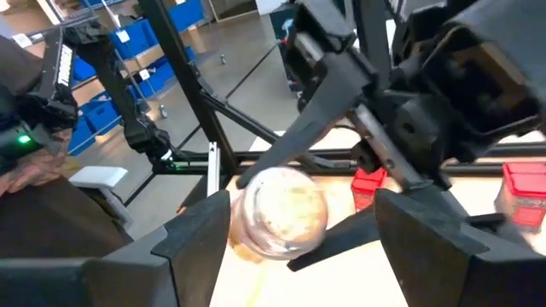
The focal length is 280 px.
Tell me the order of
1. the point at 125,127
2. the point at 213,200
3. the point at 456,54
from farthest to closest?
the point at 125,127
the point at 456,54
the point at 213,200

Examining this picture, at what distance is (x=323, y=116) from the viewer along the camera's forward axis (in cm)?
14.1

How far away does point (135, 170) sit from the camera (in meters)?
2.626

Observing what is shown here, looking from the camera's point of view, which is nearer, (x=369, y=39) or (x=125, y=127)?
(x=369, y=39)

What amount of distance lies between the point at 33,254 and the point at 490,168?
2.876ft

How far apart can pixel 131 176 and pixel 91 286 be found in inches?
111.78

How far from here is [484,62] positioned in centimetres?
11.0

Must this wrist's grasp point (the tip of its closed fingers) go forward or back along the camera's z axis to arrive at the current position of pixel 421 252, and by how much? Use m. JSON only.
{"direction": "back", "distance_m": 0.034}

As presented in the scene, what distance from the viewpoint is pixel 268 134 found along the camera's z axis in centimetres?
58.3

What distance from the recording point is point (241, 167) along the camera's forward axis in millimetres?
699

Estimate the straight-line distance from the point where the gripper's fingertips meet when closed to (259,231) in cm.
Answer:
2.0

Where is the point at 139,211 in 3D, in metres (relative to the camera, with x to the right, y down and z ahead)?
(-1.031, 0.447, 2.098)

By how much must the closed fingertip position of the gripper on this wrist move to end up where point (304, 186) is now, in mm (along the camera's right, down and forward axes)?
(2, -5, 4)

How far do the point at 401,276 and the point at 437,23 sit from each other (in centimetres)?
18.7

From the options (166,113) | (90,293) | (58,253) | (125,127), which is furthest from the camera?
(166,113)

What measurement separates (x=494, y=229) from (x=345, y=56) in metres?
0.109

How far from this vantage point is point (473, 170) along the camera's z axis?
490mm

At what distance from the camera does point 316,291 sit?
0.411 metres

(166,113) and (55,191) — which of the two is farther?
(166,113)

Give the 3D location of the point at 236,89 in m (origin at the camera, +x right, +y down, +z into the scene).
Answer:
(-0.473, -0.824, 3.510)

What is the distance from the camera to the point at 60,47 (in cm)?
52.8

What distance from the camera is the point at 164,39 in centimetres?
50.8

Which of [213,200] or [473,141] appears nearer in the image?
[213,200]

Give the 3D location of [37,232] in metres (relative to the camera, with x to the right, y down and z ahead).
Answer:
(-0.480, 0.160, 0.553)

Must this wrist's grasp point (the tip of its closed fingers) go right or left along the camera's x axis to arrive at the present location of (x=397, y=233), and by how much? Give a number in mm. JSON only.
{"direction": "right", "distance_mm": 28}

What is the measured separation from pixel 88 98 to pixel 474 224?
149.46 inches

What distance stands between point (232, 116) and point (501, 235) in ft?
1.662
